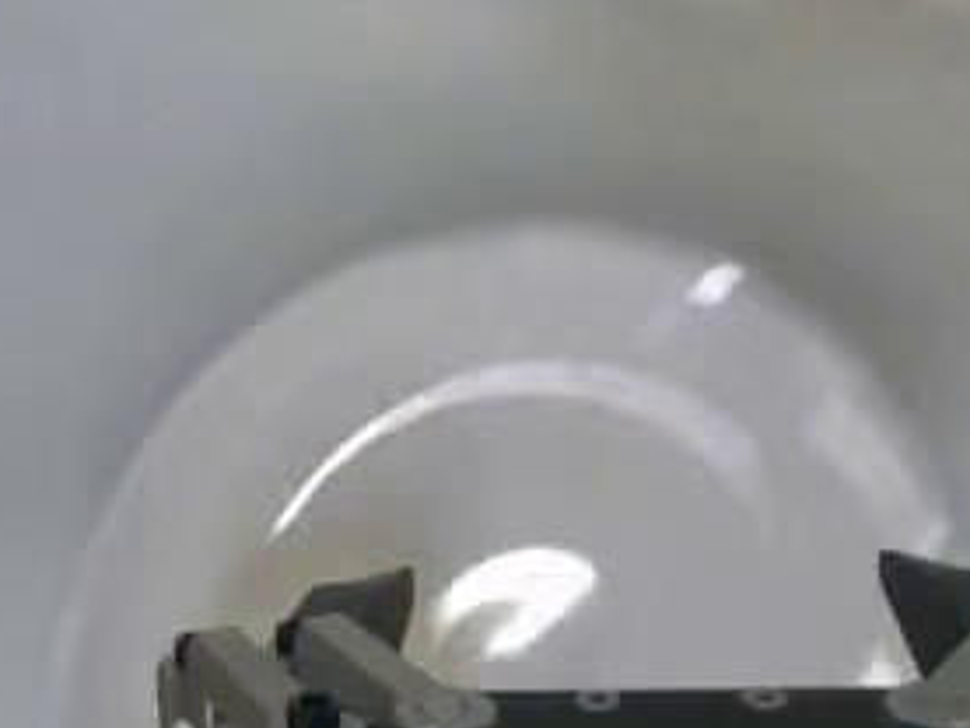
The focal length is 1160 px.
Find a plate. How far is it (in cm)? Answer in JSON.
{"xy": [548, 414], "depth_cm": 41.0}
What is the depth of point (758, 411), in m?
0.421
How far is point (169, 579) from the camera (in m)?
0.374
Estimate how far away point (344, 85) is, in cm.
40.2
